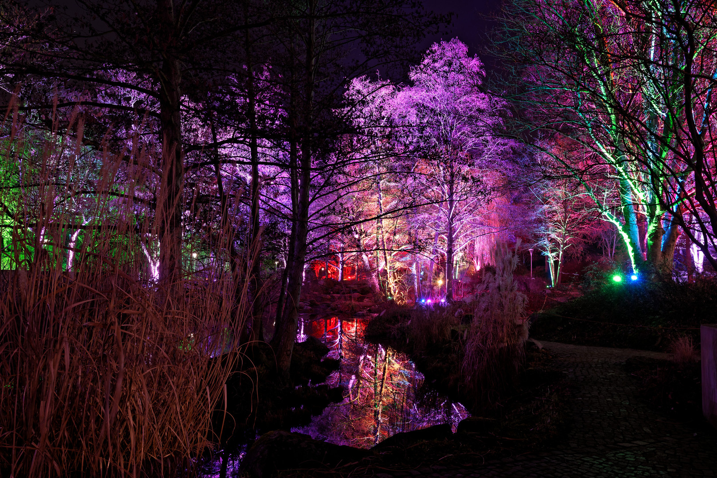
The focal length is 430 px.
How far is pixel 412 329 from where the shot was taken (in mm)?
9125

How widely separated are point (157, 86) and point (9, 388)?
3.55m

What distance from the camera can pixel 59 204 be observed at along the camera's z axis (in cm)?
202

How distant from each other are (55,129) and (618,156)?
31.5ft

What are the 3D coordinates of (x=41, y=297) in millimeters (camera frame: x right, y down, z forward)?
(-1174, 216, 1585)

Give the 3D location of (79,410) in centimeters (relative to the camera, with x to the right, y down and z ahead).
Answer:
(-128, 79, 196)

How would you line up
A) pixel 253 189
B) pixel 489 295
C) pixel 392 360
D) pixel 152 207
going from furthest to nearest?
1. pixel 392 360
2. pixel 489 295
3. pixel 253 189
4. pixel 152 207

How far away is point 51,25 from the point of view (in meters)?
3.62

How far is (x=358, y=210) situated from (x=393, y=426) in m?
13.0

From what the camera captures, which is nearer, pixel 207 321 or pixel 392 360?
pixel 207 321

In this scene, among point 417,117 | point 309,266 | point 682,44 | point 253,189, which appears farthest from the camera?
point 309,266

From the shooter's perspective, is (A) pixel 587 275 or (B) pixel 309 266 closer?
(A) pixel 587 275

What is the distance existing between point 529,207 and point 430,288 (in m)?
13.2

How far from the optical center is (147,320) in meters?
2.10

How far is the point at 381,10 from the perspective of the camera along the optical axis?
4.49 metres

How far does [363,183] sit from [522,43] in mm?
7673

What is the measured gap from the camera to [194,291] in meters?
2.61

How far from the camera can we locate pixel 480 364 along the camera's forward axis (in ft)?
16.0

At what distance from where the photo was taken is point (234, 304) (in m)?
2.96

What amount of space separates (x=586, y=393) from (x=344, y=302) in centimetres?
1240

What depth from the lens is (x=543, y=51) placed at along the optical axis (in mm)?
6676

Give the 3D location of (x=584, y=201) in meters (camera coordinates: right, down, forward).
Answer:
(9.42, -1.58, 17.81)

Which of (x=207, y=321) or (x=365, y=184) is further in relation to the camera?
(x=365, y=184)
